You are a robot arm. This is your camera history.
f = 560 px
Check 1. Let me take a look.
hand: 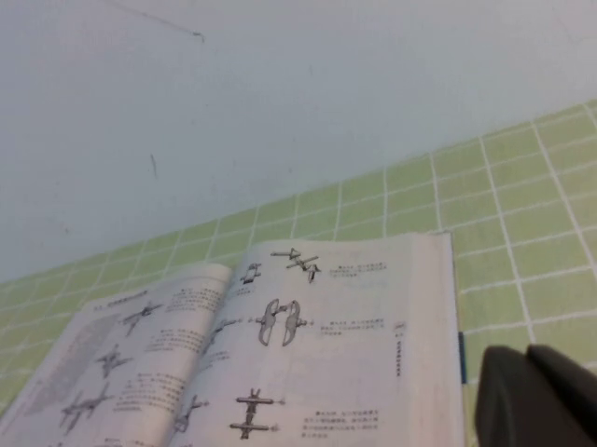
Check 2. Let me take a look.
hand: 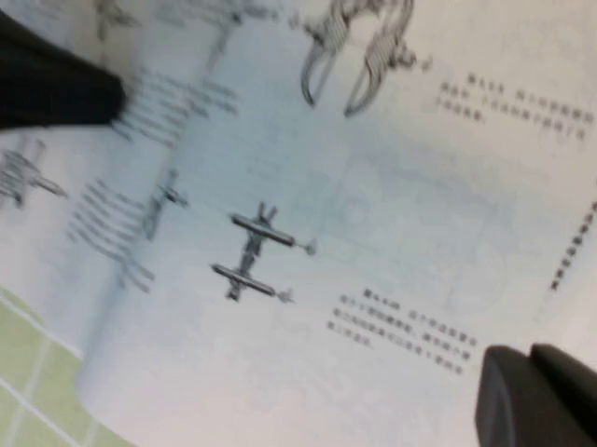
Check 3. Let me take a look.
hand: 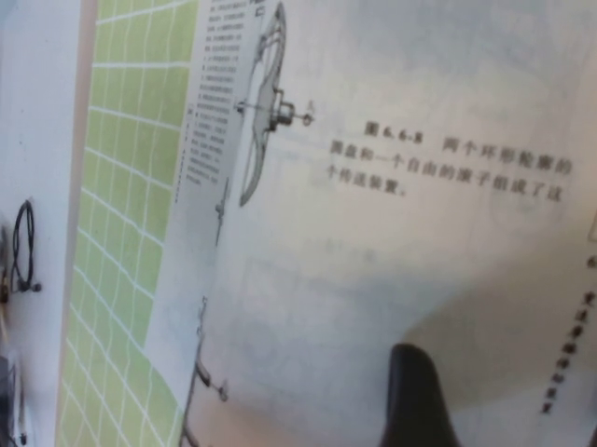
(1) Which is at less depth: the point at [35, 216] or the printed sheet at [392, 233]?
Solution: the printed sheet at [392, 233]
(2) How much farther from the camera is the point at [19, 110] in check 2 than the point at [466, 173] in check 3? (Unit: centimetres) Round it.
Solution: 10 centimetres
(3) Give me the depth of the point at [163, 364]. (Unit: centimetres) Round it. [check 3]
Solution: approximately 38 centimetres
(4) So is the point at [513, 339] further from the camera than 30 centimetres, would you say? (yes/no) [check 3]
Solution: no
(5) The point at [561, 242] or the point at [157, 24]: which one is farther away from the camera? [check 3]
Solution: the point at [157, 24]
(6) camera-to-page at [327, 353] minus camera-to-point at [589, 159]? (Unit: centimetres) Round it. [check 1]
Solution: approximately -9 centimetres
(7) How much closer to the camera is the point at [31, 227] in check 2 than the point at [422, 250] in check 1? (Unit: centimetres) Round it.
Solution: 19 centimetres
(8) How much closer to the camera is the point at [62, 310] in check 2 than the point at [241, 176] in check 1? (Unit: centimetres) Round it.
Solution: 34 centimetres
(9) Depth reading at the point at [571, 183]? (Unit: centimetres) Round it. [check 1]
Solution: approximately 46 centimetres
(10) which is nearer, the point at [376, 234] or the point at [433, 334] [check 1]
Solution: the point at [433, 334]
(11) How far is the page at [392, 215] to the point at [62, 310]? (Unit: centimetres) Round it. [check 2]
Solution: approximately 16 centimetres
